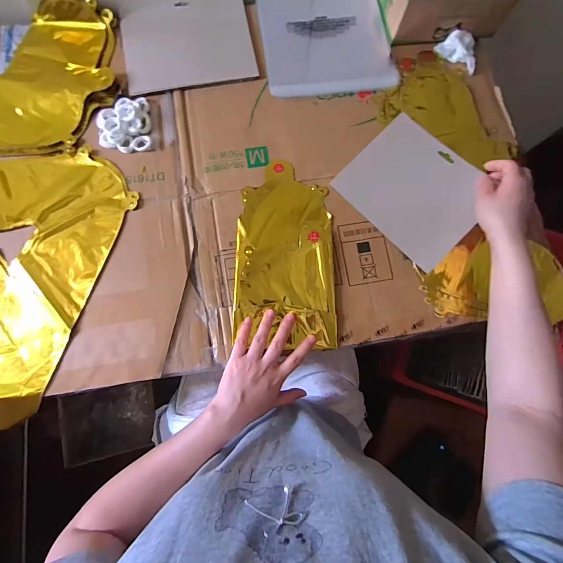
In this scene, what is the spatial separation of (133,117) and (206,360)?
0.37m

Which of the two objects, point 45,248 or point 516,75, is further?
point 516,75

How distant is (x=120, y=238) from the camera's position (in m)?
0.45

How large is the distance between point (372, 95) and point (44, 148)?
508 mm

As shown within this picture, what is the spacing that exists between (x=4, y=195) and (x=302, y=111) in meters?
0.45

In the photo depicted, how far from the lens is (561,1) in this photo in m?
0.98

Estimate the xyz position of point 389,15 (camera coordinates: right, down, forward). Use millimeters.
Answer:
(175, -433, 513)

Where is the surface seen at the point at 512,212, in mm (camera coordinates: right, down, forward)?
(294, -88, 401)

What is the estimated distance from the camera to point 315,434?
0.37 metres

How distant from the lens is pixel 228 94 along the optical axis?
49.6 cm

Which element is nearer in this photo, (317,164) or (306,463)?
(306,463)

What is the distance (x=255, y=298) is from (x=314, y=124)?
285 mm

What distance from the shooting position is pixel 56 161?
1.526ft

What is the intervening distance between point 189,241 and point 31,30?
1.468ft

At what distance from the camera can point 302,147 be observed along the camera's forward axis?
18.97 inches

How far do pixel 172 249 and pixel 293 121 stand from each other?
27.1 cm

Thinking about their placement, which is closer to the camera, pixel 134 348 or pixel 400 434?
pixel 134 348

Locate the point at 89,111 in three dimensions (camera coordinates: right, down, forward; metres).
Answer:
(-0.289, -0.255, 0.475)

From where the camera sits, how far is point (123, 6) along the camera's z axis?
528 mm

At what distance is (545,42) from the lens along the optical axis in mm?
1053

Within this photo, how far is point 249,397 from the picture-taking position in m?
0.40

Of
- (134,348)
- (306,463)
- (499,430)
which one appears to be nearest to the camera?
(306,463)

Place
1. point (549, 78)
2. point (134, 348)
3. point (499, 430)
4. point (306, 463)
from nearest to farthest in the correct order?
point (306, 463)
point (499, 430)
point (134, 348)
point (549, 78)
